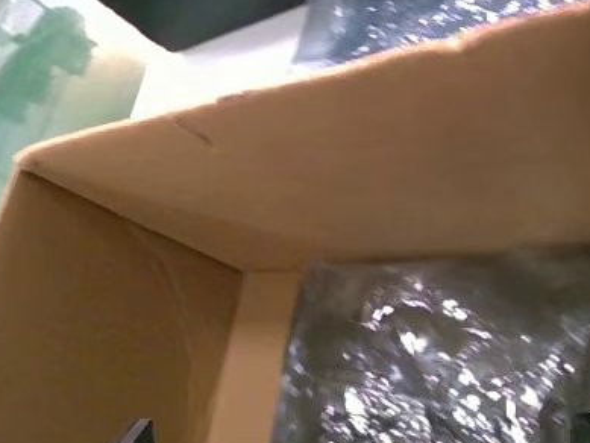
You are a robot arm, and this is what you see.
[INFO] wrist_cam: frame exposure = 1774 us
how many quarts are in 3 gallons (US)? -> There are 12 quarts in 3 US gallons.
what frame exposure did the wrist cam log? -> It logged a frame exposure of 1774 us.
From where this photo was taken, how far away is the spot located at (445,407), in millimeters? No need to be exact. -> Around 260 millimeters.
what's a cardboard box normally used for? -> It's used for storing or shipping things.
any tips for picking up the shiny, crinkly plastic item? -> grip gently, don't tear the plastic
How far is the spot at (584,46) from the spot at (319,408), in millimeters? No need to be exact. -> Around 224 millimeters.
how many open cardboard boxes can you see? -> just one
